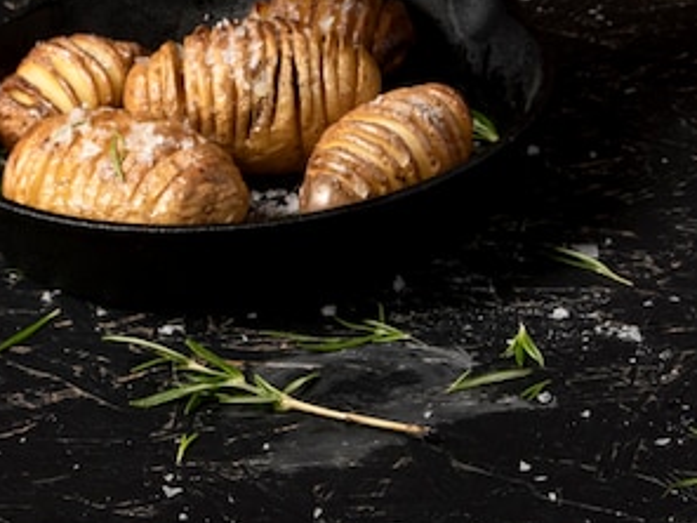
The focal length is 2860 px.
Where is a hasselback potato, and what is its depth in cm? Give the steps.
Position in the image: (255, 88)
Opposite edges: (125, 88), (380, 88)
Size in pixels = 380 - 125 = 255 px
Real size ≈ 10.6 cm
Depth = focal length * real size / size in pixels = 2860 * 10.6 / 255 = 118.9 cm
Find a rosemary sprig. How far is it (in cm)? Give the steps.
Position in the image: (236, 385)
Opposite edges: (107, 338), (425, 432)
Size in pixels = sqrt((425 - 107)^2 + (432 - 338)^2) = 332 px
Real size ≈ 12.6 cm
Depth = focal length * real size / size in pixels = 2860 * 12.6 / 332 = 108.5 cm
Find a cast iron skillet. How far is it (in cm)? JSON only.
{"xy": [255, 246], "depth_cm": 107.8}
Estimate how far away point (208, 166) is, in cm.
112.0
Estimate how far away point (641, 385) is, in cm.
107.5
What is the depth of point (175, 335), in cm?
112.7
